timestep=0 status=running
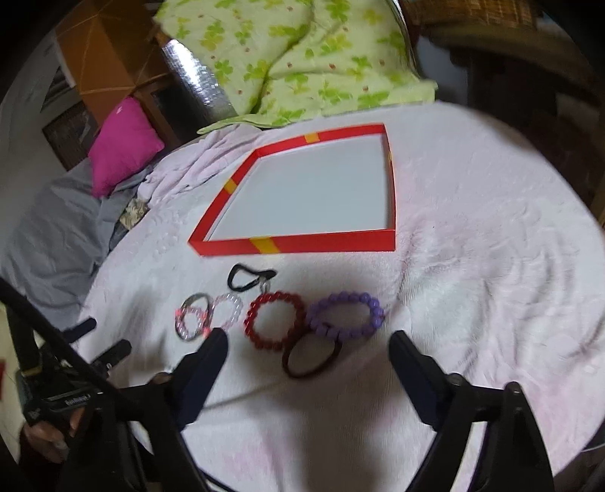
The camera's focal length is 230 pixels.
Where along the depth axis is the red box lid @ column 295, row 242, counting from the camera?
Approximately 9 inches.
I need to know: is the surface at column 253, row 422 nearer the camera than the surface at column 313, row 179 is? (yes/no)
Yes.
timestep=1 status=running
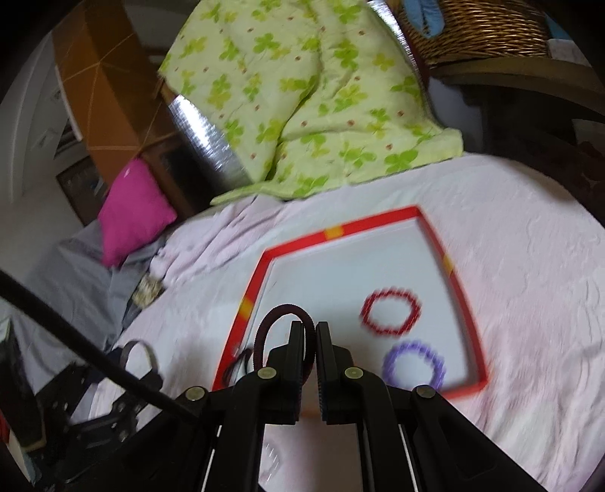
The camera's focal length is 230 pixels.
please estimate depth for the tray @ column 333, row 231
14 inches.
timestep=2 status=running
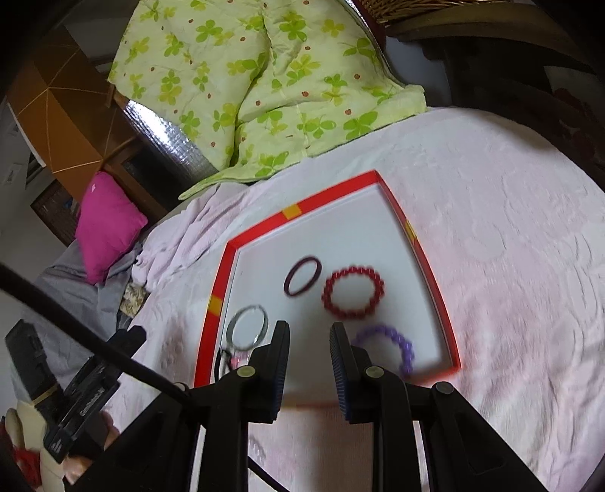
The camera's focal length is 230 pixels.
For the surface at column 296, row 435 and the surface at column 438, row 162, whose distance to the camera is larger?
The surface at column 438, row 162 is further away.
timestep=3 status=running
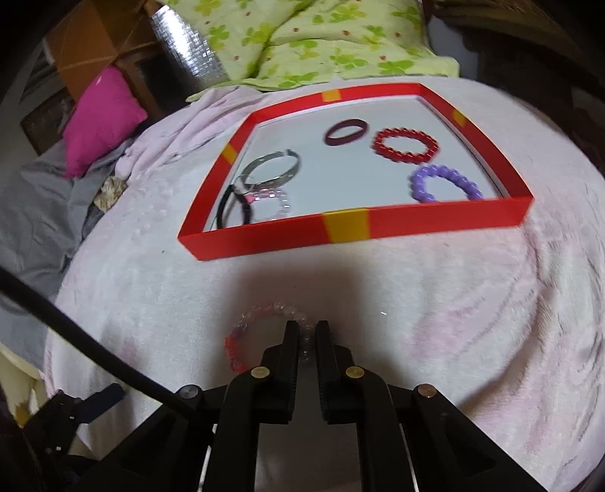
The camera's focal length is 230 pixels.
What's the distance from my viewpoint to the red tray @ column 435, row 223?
5 inches.
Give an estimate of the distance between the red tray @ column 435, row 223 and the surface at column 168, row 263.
Just about 9 inches.
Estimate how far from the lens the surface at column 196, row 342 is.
I'd estimate 6 inches.
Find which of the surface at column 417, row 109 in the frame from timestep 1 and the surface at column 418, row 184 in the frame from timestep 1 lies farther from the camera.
The surface at column 417, row 109 in the frame from timestep 1 is farther.
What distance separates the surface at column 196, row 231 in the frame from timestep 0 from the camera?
12 inches from the camera.
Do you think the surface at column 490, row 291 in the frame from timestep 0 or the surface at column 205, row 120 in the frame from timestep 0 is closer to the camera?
The surface at column 490, row 291 in the frame from timestep 0, by the look of it.
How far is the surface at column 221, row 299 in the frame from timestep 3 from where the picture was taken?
Maybe 6 inches.
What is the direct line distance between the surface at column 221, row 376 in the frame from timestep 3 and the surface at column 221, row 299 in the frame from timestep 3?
Roughly 2 inches.
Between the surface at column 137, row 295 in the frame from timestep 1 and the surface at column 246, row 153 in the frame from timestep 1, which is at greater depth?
The farther one is the surface at column 246, row 153 in the frame from timestep 1.
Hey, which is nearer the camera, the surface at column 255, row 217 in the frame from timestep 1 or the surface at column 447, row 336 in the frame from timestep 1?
The surface at column 447, row 336 in the frame from timestep 1, I think.
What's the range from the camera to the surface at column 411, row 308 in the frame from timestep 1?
Estimated at 9 inches.
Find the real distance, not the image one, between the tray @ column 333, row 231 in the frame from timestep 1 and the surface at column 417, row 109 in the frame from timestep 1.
It comes to 24 inches.
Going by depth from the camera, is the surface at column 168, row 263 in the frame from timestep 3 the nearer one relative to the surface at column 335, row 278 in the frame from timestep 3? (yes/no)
No.
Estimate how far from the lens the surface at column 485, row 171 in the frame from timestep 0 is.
9 inches, roughly.
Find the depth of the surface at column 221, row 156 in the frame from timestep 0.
I'd estimate 22 inches.
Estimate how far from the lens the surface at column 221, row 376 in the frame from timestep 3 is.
Maybe 5 inches.
